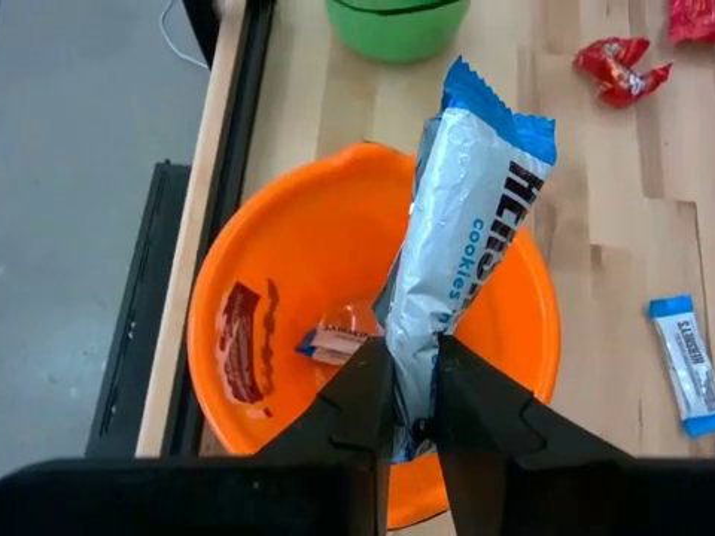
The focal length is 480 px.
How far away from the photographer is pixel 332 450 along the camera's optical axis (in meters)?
0.059

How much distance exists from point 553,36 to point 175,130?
44.54 inches

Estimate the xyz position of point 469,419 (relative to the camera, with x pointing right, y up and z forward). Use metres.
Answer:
(0.018, -0.024, 0.075)

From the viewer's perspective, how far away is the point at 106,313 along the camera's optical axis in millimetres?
1186

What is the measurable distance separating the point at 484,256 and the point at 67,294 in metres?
1.328

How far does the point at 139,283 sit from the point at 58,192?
762mm

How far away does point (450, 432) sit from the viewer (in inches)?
3.45

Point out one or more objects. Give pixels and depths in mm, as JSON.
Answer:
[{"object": "orange pail", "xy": [231, 300], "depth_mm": 241}]

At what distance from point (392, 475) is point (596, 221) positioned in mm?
263

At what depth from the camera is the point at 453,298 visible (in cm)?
9.9

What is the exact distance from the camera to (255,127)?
0.392m

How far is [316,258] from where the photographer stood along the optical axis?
29.9cm

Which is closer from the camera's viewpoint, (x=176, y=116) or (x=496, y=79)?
(x=496, y=79)

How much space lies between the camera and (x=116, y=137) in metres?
1.312

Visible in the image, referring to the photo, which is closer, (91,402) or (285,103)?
(285,103)

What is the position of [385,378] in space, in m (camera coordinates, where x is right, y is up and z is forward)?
(0.005, -0.019, 0.082)

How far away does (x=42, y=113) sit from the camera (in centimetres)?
133.2

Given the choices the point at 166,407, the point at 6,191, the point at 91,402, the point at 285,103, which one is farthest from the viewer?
the point at 6,191
